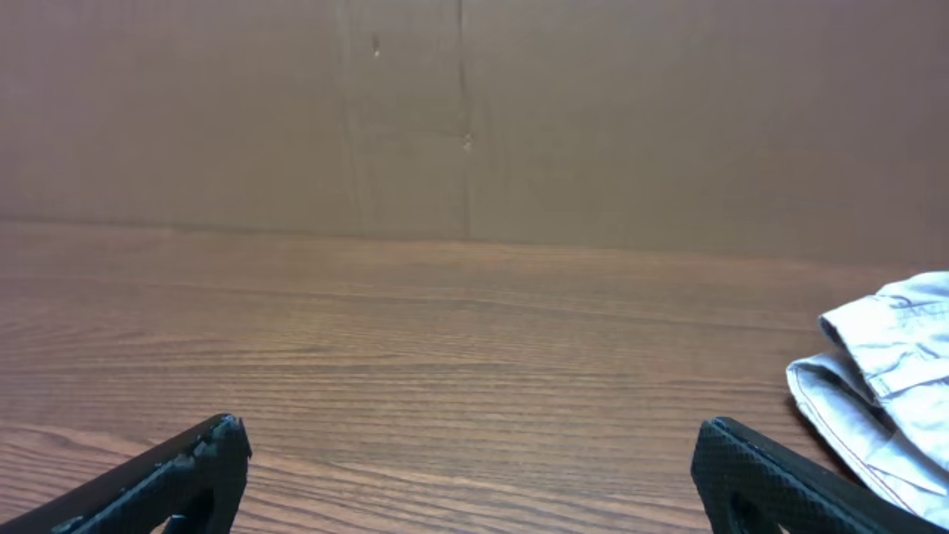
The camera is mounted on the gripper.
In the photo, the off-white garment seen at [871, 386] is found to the right of the gripper.
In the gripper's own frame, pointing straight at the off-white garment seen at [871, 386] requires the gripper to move down.
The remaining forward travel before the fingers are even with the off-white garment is 172 millimeters.
